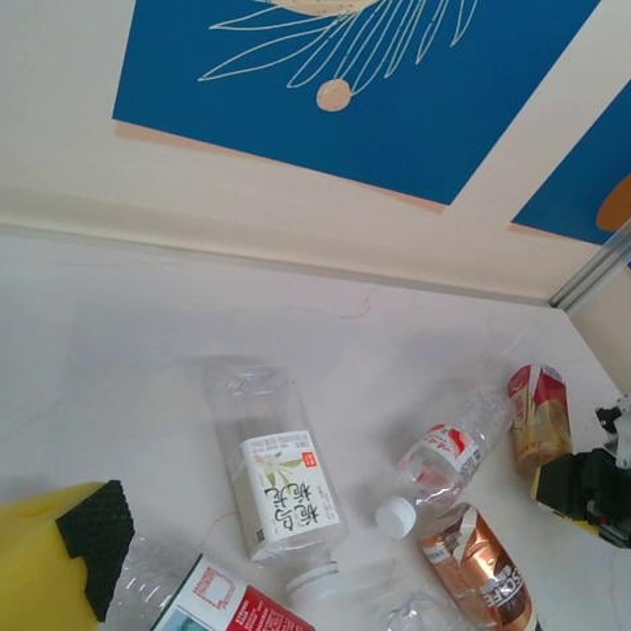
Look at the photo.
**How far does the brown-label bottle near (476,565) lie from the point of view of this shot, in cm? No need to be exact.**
about 42 centimetres

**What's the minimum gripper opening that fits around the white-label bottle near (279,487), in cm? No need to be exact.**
about 7 centimetres

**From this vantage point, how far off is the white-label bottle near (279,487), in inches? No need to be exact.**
about 15 inches

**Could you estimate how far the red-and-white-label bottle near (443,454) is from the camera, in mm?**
about 475 millimetres

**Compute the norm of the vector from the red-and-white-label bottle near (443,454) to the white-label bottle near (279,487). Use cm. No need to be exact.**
about 16 centimetres

